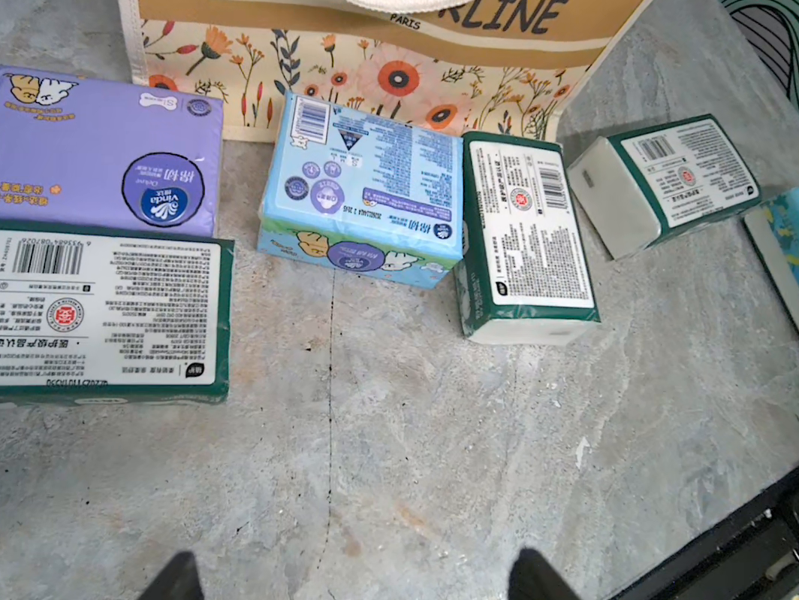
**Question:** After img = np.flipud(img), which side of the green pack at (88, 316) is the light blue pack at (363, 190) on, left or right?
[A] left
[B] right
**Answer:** B

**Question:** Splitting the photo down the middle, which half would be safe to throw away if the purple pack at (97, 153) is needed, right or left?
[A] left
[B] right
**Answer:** B

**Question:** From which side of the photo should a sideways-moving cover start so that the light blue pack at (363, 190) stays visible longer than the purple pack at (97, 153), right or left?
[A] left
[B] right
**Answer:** A

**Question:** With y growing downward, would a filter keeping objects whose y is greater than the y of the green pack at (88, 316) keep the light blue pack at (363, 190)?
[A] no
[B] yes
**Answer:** A

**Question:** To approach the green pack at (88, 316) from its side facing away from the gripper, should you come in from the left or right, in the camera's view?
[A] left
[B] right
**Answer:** A

